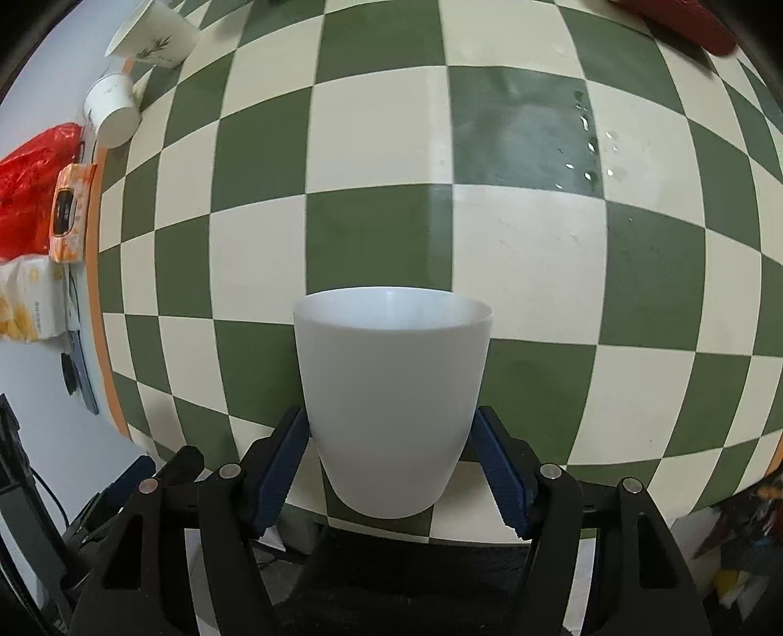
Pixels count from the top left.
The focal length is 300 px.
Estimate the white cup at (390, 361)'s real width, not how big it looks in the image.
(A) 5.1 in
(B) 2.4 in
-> B
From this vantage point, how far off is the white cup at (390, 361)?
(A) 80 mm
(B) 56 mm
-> A
